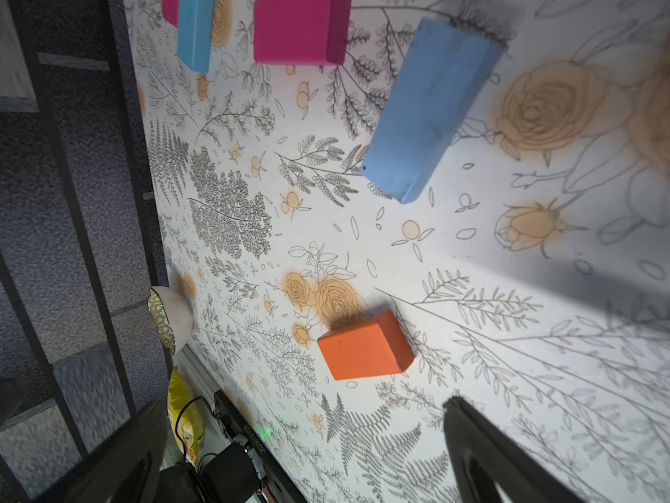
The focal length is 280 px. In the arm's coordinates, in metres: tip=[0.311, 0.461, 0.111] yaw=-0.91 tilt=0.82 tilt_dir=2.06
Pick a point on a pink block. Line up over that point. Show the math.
Pink block: at (300, 28)
Going straight down, the gripper lands at: (423, 315)
Offset right in the picture ~ -0.075 m
Offset up in the picture ~ 0.133 m
Picture right, in the arm's axes = (cos(yaw), sin(yaw)) = (cos(-0.91), sin(-0.91)) = (0.614, -0.790)
Picture up, in the arm's axes = (-sin(yaw), cos(yaw)) = (0.790, 0.614)
Move = offset right * picture right + offset up * picture up = -0.075 * (0.614, -0.790) + 0.133 * (0.790, 0.614) = (0.059, 0.141) m
New position = tip + move = (0.311, 0.461) + (0.059, 0.141) = (0.370, 0.602) m
Length of the move = sqrt(0.059**2 + 0.141**2) = 0.153 m
Lined up to begin with (within 0.02 m)? 0.153 >= 0.02, so no
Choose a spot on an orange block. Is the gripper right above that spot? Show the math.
Orange block: at (367, 348)
Going straight down, the gripper lands at: (423, 315)
Offset right in the picture ~ -0.024 m
Offset up in the picture ~ -0.026 m
Picture right, in the arm's axes = (cos(yaw), sin(yaw)) = (cos(-0.91), sin(-0.91)) = (0.614, -0.790)
Picture up, in the arm's axes = (-sin(yaw), cos(yaw)) = (0.790, 0.614)
Move = offset right * picture right + offset up * picture up = -0.024 * (0.614, -0.790) + (-0.026) * (0.790, 0.614) = (-0.035, 0.003) m
New position = tip + move = (0.311, 0.461) + (-0.035, 0.003) = (0.276, 0.464) m
Length of the move = sqrt((-0.035)**2 + 0.003**2) = 0.035 m
Lined up (within 0.02 m)? 0.035 >= 0.02, so no
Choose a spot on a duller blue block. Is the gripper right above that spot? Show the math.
Duller blue block: at (450, 60)
Going straight down, the gripper lands at: (423, 315)
Offset right in the picture ~ 0.002 m
Offset up in the picture ~ 0.107 m
Picture right, in the arm's axes = (cos(yaw), sin(yaw)) = (cos(-0.91), sin(-0.91)) = (0.614, -0.790)
Picture up, in the arm's axes = (-sin(yaw), cos(yaw)) = (0.790, 0.614)
Move = offset right * picture right + offset up * picture up = 0.002 * (0.614, -0.790) + 0.107 * (0.790, 0.614) = (0.086, 0.064) m
New position = tip + move = (0.311, 0.461) + (0.086, 0.064) = (0.397, 0.525) m
Length of the move = sqrt(0.086**2 + 0.064**2) = 0.107 m
Lined up (within 0.02 m)? 0.107 >= 0.02, so no
